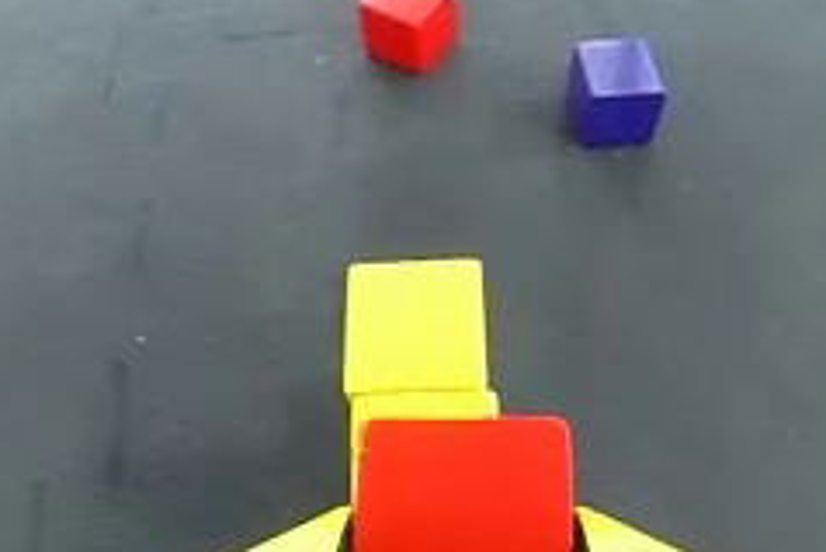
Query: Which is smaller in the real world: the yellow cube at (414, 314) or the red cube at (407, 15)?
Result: yellow cube
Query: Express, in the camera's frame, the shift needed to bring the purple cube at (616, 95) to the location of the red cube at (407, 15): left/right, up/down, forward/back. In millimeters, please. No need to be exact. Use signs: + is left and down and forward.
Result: [80, -39, 25]
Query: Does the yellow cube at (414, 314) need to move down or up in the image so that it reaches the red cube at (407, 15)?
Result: up
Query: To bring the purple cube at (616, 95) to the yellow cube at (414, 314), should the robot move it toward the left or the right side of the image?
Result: left
